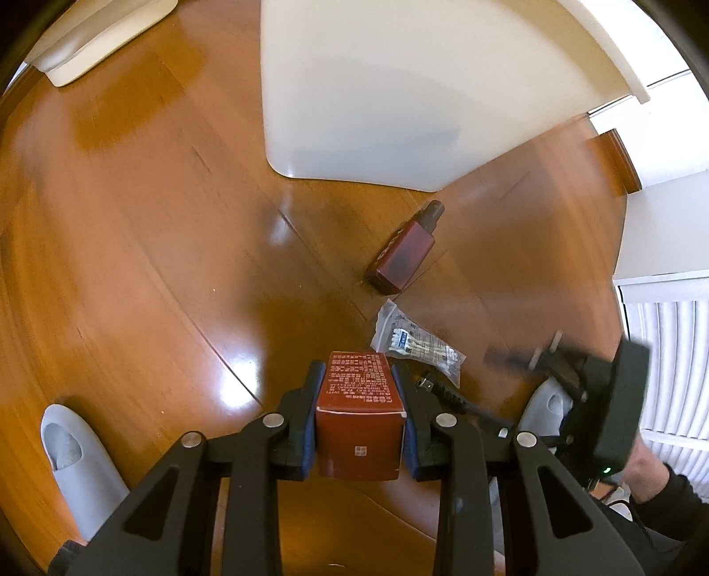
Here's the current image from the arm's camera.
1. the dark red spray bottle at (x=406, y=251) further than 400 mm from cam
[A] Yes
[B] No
[B] No
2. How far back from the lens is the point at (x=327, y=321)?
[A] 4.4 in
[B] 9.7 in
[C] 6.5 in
[B] 9.7 in
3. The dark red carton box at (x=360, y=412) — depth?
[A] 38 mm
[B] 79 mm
[B] 79 mm
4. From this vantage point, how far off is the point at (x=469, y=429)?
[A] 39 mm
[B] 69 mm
[B] 69 mm
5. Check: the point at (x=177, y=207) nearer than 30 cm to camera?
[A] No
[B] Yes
[B] Yes
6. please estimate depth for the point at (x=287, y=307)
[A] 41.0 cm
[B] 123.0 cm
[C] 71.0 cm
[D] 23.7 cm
[D] 23.7 cm
